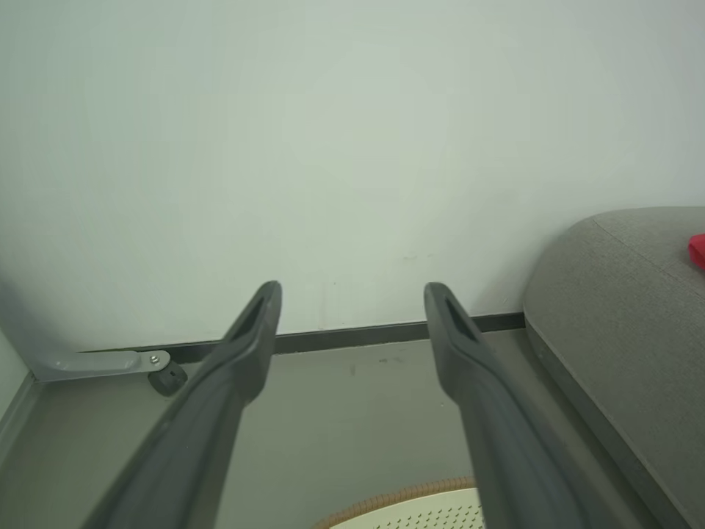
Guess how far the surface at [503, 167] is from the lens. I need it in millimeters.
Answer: 555 mm
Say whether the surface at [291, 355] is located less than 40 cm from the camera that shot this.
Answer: no
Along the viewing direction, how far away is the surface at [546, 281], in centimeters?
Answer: 62.4 cm
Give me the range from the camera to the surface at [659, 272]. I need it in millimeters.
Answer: 455 mm
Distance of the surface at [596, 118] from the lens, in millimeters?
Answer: 534 mm
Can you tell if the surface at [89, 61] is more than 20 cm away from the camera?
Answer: yes
